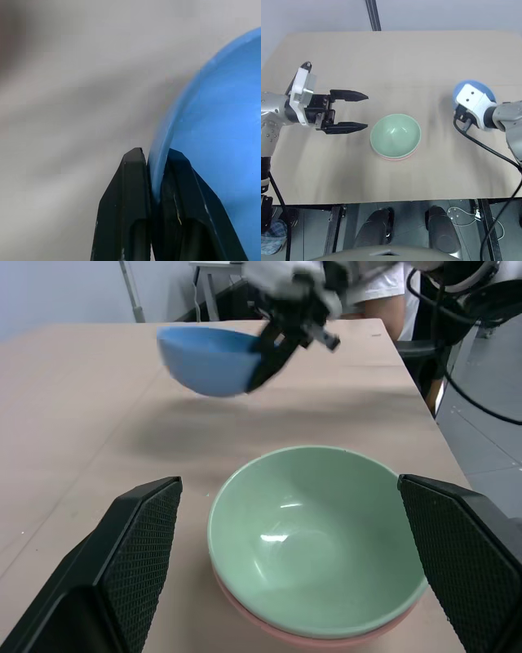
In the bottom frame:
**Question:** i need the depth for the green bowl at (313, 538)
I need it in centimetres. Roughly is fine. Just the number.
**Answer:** 25

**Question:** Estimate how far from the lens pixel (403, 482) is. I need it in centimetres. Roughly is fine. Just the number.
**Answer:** 10

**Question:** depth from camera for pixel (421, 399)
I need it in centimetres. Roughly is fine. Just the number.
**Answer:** 43

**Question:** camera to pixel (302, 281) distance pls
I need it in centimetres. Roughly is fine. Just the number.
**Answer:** 27

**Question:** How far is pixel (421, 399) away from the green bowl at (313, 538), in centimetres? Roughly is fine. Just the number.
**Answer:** 28

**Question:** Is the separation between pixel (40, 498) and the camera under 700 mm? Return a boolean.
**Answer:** true

